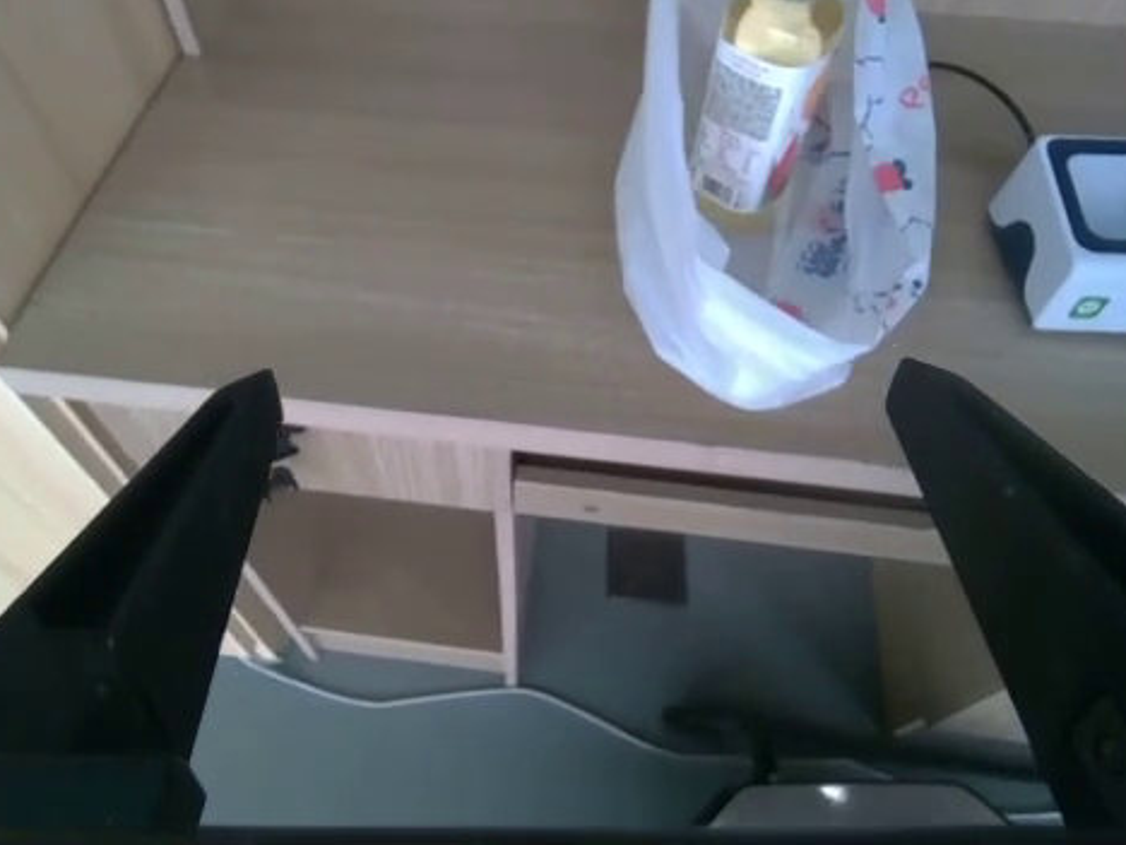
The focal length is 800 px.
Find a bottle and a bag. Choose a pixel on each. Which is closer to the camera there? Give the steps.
Bottle: pixel (783, 25), depth ≈ 43.9 cm
Bag: pixel (792, 275), depth ≈ 51.6 cm
Compare the depths: 43.9 < 51.6
Closer: bottle
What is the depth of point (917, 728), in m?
0.98
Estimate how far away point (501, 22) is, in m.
0.69
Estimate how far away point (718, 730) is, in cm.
106.0
